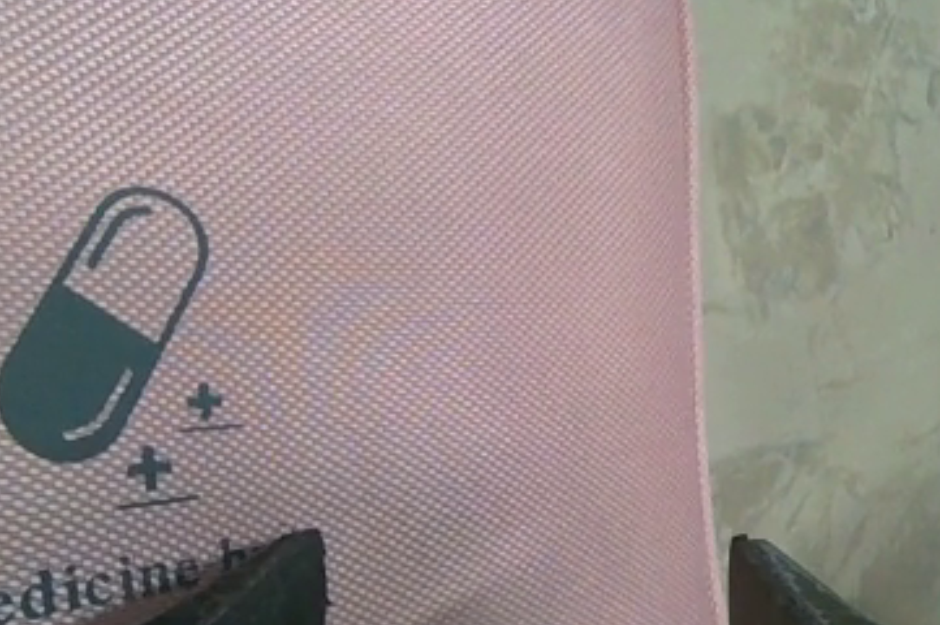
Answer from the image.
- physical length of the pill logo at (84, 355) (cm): 3.8
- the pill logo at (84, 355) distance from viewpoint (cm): 12.7
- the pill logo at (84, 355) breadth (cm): 1.6
